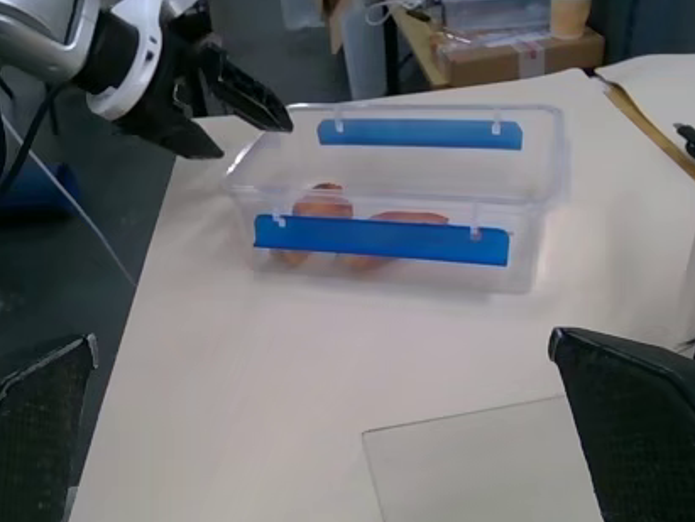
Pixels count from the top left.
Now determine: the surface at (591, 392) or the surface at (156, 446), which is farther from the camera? surface at (156, 446)
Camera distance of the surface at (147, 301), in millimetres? 421
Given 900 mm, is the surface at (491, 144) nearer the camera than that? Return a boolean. true
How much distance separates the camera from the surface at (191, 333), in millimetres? 393
